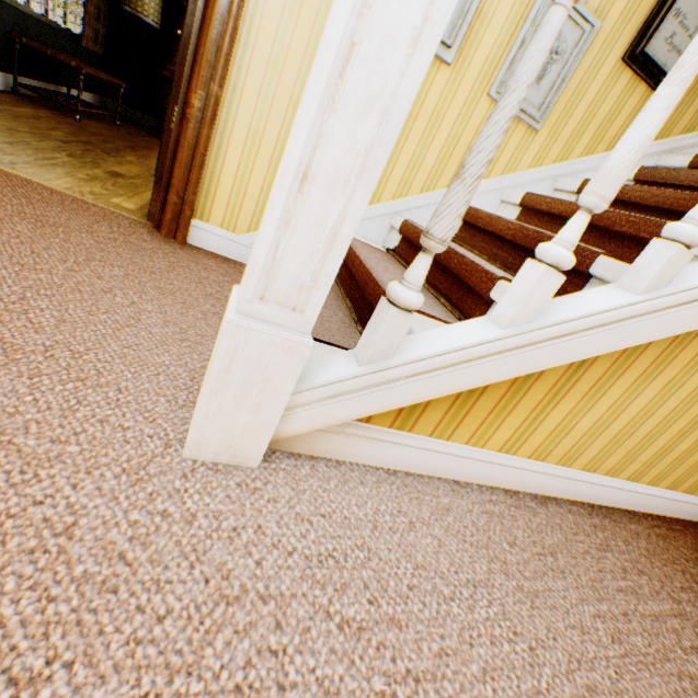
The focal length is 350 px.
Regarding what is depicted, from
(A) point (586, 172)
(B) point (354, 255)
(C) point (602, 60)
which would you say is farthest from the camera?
(A) point (586, 172)

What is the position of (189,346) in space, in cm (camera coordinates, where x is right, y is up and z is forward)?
(-61, 1, 133)

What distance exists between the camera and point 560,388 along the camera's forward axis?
1.21 m

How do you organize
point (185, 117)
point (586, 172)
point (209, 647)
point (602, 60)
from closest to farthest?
point (209, 647) < point (185, 117) < point (602, 60) < point (586, 172)

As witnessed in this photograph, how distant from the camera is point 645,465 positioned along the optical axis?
62.3 inches

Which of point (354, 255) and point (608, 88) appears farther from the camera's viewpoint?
point (608, 88)

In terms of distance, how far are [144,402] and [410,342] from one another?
0.79 meters

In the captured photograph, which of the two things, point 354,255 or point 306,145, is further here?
point 354,255

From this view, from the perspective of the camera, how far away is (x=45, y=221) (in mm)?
1681

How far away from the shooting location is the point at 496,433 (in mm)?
1264

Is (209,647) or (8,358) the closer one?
(209,647)

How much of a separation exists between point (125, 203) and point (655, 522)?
3.64 m

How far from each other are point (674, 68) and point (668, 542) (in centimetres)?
192

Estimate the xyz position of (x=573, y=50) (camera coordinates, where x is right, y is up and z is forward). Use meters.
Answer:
(1.36, 1.80, 2.12)

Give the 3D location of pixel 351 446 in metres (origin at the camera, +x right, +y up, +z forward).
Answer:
(0.01, -0.32, 1.14)

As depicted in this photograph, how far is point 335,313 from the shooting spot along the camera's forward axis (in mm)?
1590

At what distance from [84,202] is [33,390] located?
174cm

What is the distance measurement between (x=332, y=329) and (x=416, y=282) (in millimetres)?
609

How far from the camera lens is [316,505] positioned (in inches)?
38.0

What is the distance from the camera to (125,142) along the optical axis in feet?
13.8

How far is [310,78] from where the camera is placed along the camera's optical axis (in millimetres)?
637

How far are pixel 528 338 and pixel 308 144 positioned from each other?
76cm

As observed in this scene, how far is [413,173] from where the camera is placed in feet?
7.60
